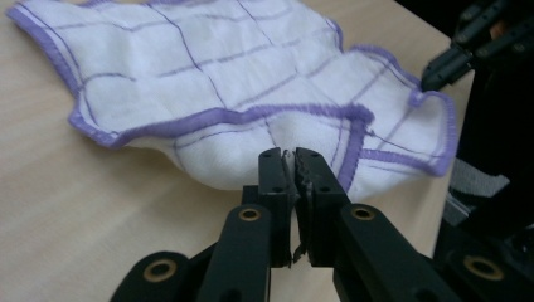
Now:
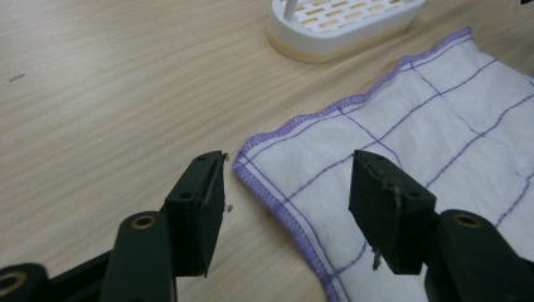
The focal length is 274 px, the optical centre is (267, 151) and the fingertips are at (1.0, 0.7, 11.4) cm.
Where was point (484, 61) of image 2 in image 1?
[295, 4]
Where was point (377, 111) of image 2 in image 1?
[182, 7]
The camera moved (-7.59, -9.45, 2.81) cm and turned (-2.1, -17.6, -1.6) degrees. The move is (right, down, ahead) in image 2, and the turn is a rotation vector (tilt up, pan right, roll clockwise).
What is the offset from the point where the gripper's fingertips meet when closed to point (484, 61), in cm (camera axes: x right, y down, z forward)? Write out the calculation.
Same point in image 1: (295, 4)
Lens distortion: small
Corrected for the turn = (295, 4) rotated by (2.1, 17.6, 1.6) degrees = (392, -21)
Disparity in x = 392 − 484 = -92 px
Pixels from centre = 392 − 267 = 125 px
Depth = (focal length × move right − pixels from centre × move ahead) / disparity = (274 × (-7.59) − 125 × 2.81) / (-92) = (-2079.66 − 351.25) / (-92) = -2430.91 / (-92) = 26.4 cm
Right of the camera ≈ 21.2 cm
Down from the camera ≈ -8.8 cm
Offset = (right, down, depth) − fingertips = (21.2, -8.8, 26.4) − (1.0, 0.7, 11.4) = (20.2, -9.5, 15.0) cm
Is that point where the fingertips would close? no
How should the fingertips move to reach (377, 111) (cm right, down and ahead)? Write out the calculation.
Same point in image 1: (182, 7)
Lens distortion: small
Corrected for the turn = (182, 7) rotated by (2.1, 17.6, 1.6) degrees = (272, -1)
Disparity in y = -1 − 111 = -112 px
Pixels from centre = -1 − 151 = -152 px
Depth = (focal length × move down − pixels from centre × move ahead) / disparity = (274 × (-9.45) − (-152) × 2.81) / (-112) = (-2589.3 − (-427.12)) / (-112) = -2162.18 / (-112) = 19.3 cm
Right of the camera = (x − centre x) × depth / focal length = (377 − 267) × 19.3 / 274 = 7.7 cm
Down from the camera = (y − centre y) × depth / focal length = (111 − 151) × 19.3 / 274 = -2.8 cm
Offset = (right, down, depth) − fingertips = (7.7, -2.8, 19.3) − (1.0, 0.7, 11.4) = (6.7, -3.5, 7.9) cm
Is that point where the fingertips would close? no
